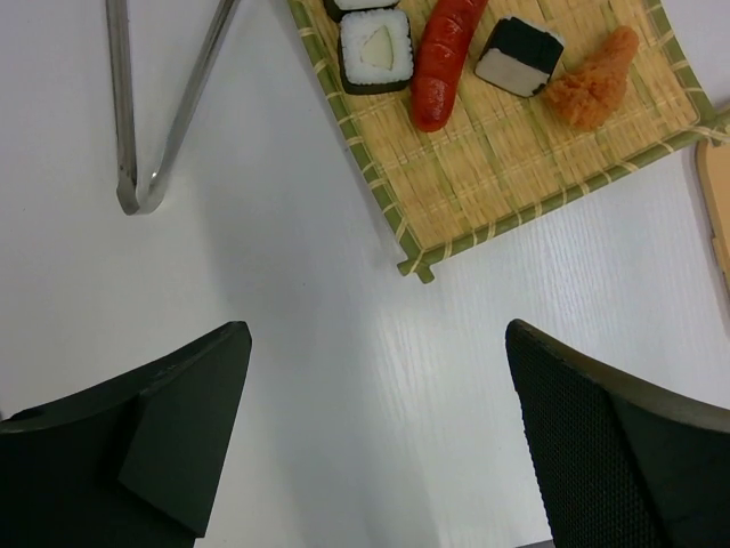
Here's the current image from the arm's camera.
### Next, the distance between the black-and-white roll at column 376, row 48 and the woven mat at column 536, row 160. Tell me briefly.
About 121 mm apart.

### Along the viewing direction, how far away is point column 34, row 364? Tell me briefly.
It's roughly 297 mm from the lens.

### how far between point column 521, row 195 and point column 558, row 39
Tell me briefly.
Straight line: 90 mm.

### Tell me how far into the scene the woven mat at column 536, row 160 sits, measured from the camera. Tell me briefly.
284 mm or so.

